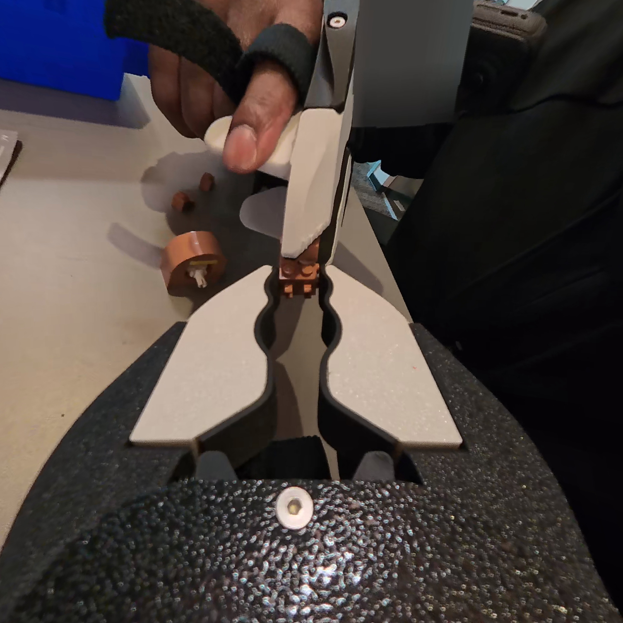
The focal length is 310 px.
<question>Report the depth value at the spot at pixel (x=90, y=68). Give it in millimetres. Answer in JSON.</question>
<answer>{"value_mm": 203}</answer>
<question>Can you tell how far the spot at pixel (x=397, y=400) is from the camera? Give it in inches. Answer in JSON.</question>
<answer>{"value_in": 2.9}</answer>
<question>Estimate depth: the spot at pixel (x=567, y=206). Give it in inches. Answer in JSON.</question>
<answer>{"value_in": 8.5}</answer>
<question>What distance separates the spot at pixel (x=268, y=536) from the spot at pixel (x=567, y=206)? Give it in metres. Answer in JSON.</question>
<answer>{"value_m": 0.270}</answer>
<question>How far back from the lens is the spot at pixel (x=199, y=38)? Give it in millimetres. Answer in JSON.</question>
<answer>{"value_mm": 112}</answer>
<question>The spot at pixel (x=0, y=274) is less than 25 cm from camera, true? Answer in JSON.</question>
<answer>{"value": true}</answer>
